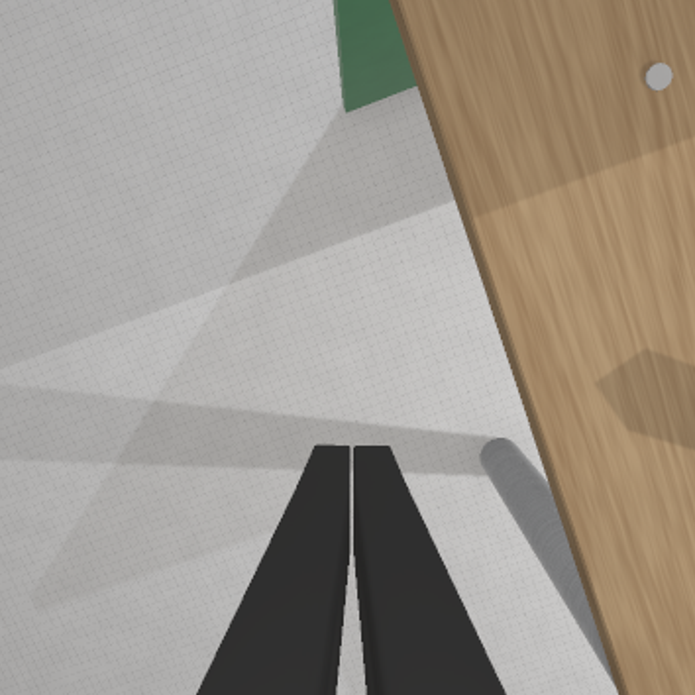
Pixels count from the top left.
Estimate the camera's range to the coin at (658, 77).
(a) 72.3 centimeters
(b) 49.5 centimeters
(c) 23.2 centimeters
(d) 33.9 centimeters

d

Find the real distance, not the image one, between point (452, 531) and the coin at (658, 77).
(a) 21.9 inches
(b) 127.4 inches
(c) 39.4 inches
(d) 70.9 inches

c

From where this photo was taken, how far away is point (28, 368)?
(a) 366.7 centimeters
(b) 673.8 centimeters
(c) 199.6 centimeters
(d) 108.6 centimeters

d

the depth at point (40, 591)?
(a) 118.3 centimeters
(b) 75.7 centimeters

a

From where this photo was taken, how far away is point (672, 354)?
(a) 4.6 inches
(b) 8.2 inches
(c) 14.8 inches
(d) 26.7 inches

c

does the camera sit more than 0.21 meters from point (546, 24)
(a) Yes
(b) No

a

